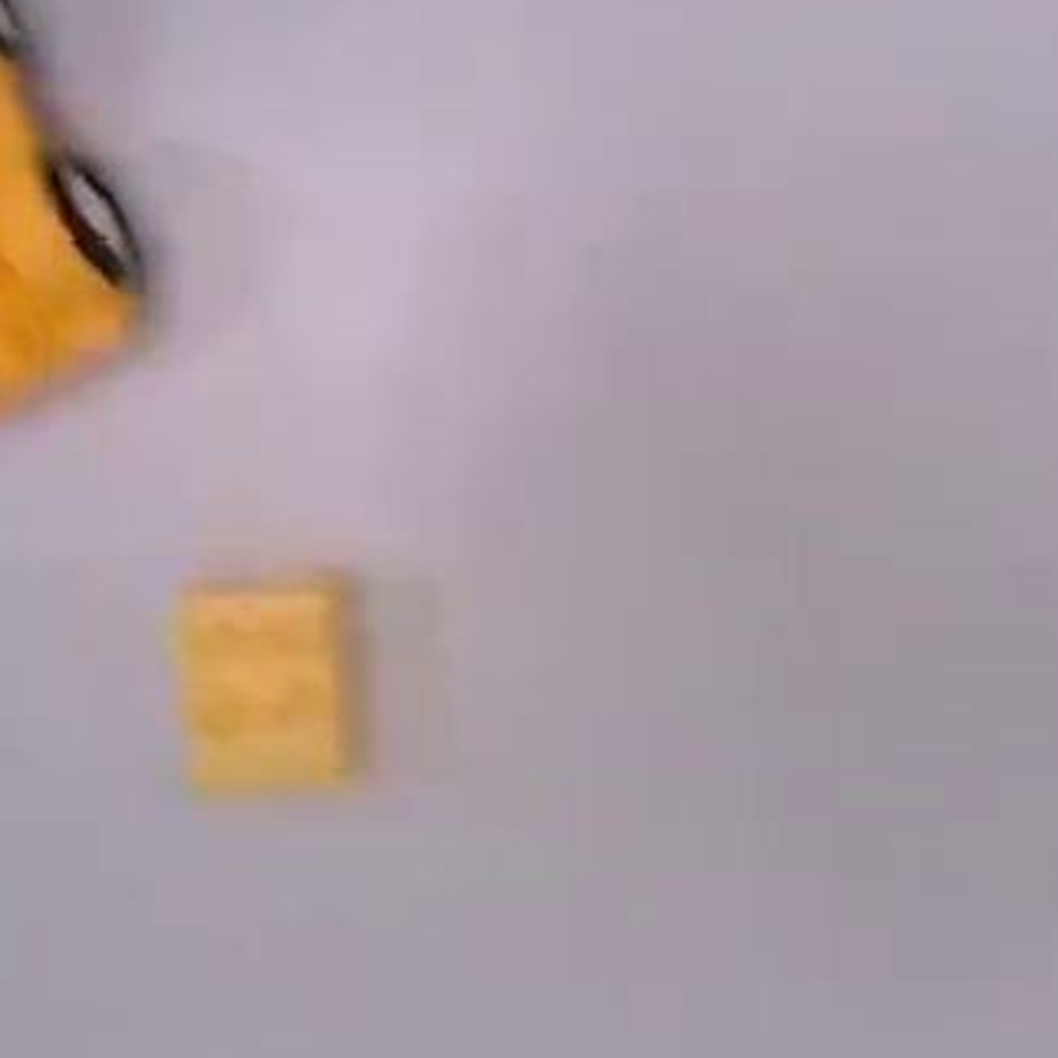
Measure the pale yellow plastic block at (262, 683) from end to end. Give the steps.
True size ≈ 4.2 cm
Endpoints: (261, 585), (265, 790)
Apparent size = √((265 - 261)² + (790 - 585)²) = 205 px
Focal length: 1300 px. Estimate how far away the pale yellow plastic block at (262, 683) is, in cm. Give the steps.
Depth = focal length · true size / apparent size = 1300 · 4.2 / 205 = 26.6 cm
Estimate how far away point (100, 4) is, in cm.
25.8
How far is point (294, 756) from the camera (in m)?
0.262
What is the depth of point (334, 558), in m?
0.274
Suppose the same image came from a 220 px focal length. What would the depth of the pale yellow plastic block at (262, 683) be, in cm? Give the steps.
Depth = focal length · true size / apparent size = 220 · 4.2 / 205 = 4.5 cm
